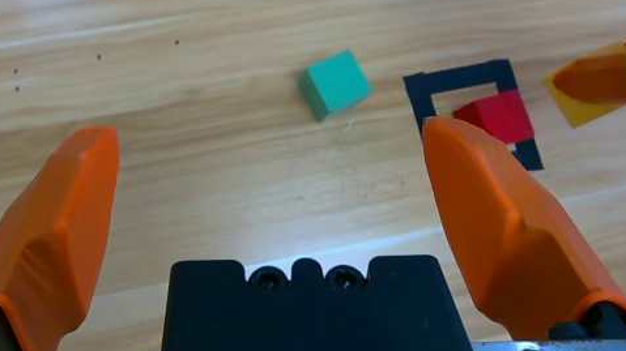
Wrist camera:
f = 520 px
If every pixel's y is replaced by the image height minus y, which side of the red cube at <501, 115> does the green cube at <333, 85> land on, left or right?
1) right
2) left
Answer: 2
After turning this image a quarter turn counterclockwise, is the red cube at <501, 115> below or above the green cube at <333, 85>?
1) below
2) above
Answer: 2
